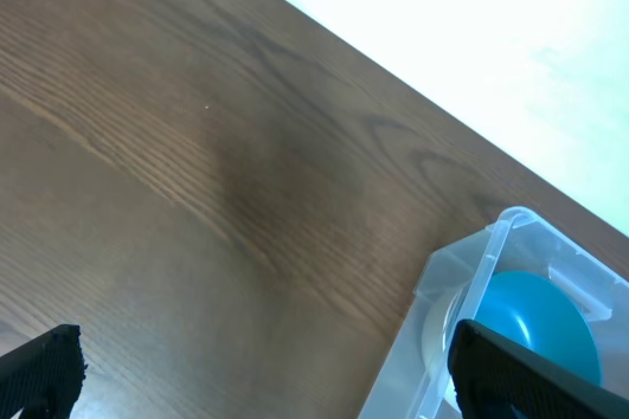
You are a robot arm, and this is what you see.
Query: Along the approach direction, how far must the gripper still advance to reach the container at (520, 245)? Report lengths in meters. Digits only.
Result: 0.280
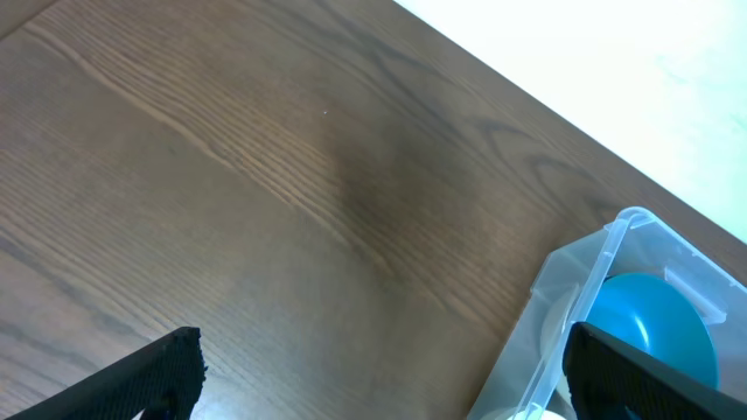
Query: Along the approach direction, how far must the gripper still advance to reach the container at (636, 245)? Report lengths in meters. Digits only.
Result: 0.279
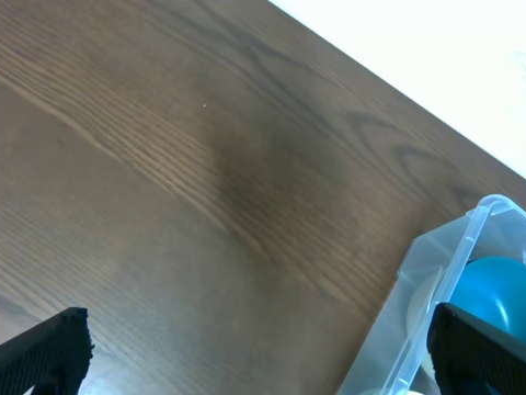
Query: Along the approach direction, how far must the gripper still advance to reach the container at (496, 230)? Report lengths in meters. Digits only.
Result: 0.278
